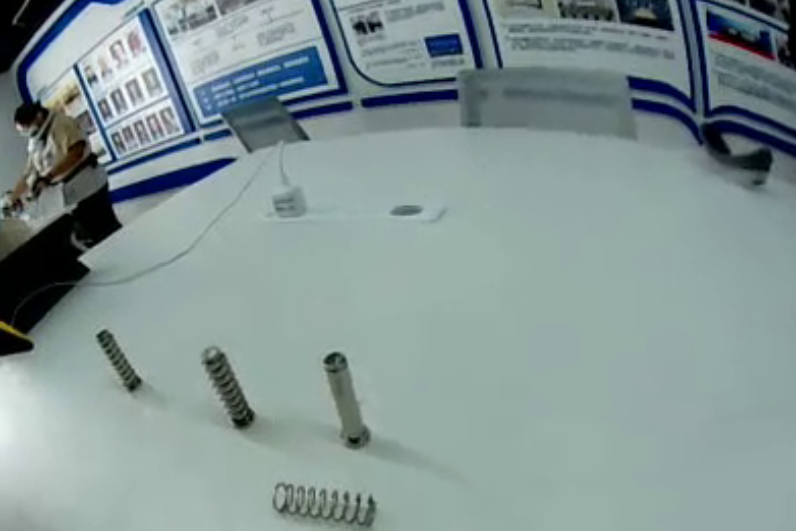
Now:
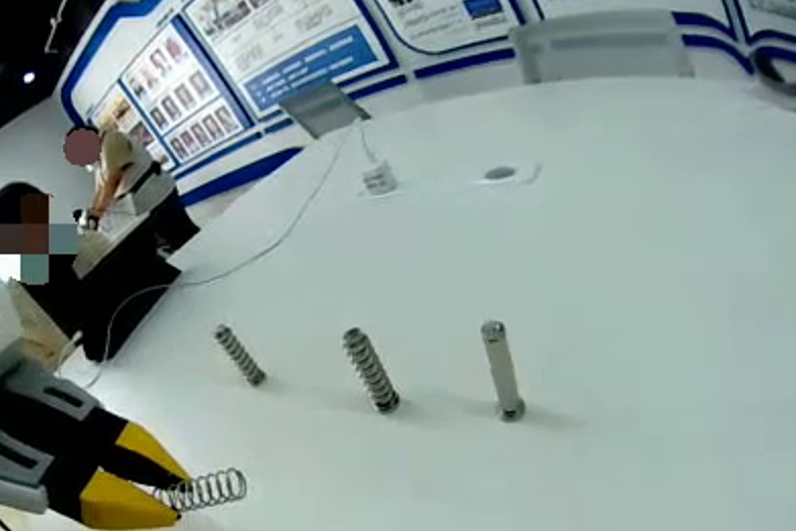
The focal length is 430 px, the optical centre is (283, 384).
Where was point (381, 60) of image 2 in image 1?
[331, 83]
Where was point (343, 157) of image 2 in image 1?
[260, 177]
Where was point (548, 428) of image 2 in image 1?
[388, 459]
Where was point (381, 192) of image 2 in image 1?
[289, 215]
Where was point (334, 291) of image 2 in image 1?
[219, 308]
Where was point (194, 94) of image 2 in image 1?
[144, 91]
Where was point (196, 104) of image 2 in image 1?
[143, 101]
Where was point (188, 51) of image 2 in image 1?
[147, 47]
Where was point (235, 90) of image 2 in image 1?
[183, 93]
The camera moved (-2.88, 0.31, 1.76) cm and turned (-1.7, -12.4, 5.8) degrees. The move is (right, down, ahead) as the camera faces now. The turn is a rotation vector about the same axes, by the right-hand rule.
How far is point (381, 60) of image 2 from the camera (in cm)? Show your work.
Same point in image 1: (331, 83)
Lens distortion: too large to triangulate
Estimated depth ≈ 175.8 cm
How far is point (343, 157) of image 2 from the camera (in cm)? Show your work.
Same point in image 1: (260, 177)
Lens distortion: too large to triangulate
Estimated depth ≈ 79.5 cm
